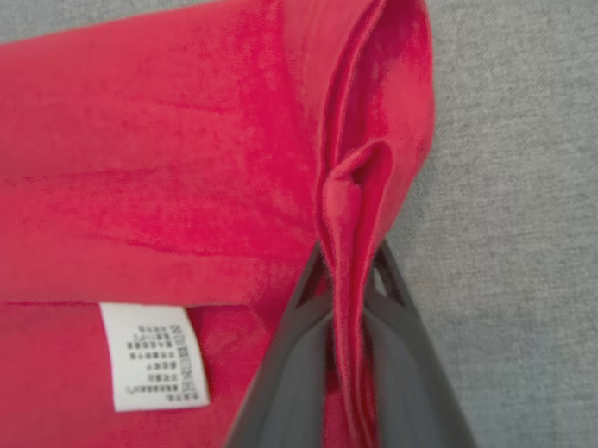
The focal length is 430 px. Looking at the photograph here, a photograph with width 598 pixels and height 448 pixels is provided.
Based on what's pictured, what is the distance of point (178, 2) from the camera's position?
0.136 metres

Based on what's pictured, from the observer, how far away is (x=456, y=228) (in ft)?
0.366

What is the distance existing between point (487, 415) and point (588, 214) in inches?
2.30

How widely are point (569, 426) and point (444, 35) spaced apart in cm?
11.0

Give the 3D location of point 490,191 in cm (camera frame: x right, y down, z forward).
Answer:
(5.1, -0.9, 11.1)

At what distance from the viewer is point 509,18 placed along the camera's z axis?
11.4cm

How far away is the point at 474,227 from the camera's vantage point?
11.1 cm

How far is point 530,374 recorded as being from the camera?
0.348ft

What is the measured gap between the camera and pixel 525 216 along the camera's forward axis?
10.8 cm

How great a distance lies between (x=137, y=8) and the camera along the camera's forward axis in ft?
0.455

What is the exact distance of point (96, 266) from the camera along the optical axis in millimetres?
117

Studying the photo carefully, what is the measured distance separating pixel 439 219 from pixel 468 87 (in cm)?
3.8

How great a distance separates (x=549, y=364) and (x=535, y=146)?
0.186 ft

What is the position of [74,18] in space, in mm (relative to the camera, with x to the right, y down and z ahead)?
(-75, -69, 144)

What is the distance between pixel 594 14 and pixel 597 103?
0.027m

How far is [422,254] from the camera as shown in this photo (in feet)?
0.370

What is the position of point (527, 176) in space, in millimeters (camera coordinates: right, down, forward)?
(61, -13, 109)
